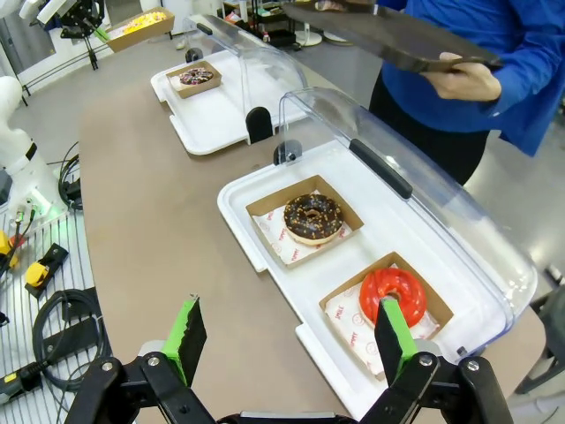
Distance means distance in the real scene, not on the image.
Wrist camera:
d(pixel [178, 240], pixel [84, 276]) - 32.8 centimeters
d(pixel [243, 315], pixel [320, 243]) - 15.7 centimeters
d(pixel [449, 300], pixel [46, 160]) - 282.6 centimeters
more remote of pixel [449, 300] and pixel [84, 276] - pixel [84, 276]
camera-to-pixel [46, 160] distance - 209.4 centimeters
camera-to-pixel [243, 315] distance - 43.4 centimeters
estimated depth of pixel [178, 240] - 51.6 centimeters
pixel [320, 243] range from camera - 47.9 centimeters
